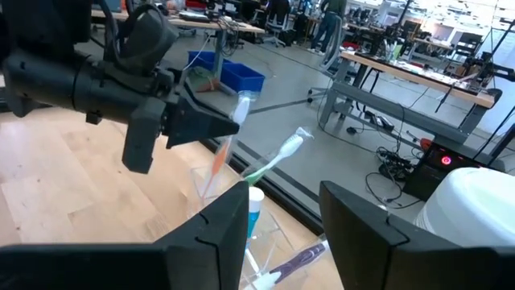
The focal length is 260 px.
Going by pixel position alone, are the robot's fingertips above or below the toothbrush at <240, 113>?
In the frame, the robot's fingertips are below the toothbrush at <240, 113>.
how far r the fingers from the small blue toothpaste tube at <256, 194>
Roughly 188 mm.
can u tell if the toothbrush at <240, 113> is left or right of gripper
Should be left.
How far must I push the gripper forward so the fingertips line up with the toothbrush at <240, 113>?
Roughly 206 mm ahead of the tips.
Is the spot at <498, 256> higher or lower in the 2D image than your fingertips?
In the 2D image, the spot at <498, 256> appears lower than the fingertips.
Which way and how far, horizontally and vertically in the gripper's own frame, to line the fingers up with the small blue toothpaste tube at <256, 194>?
Go 14 mm left and 98 mm down.
